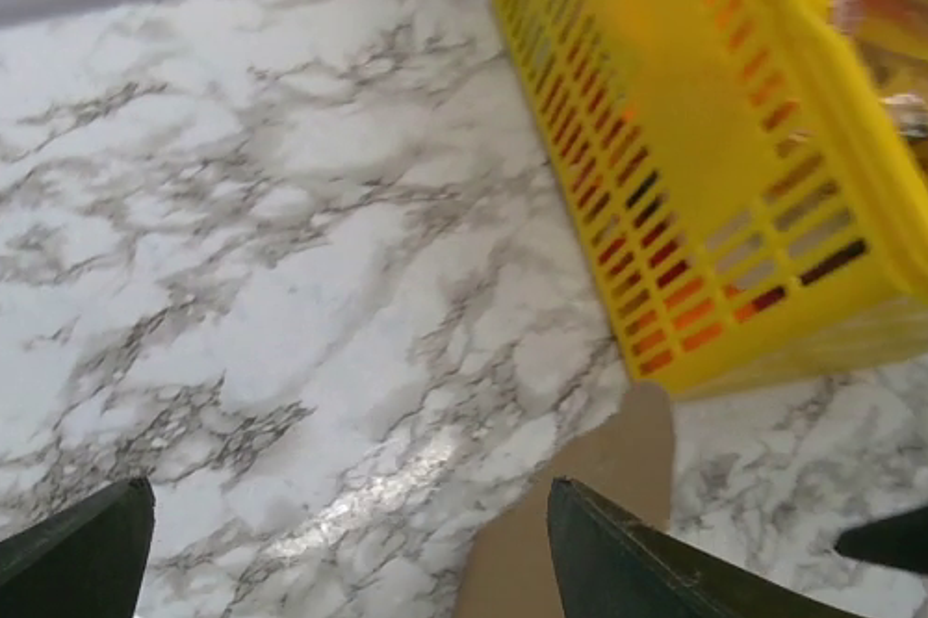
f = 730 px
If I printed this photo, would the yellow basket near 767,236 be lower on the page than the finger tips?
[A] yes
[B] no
B

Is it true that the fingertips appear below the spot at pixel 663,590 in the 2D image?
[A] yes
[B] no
B

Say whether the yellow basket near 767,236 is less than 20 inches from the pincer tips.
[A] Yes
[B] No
A

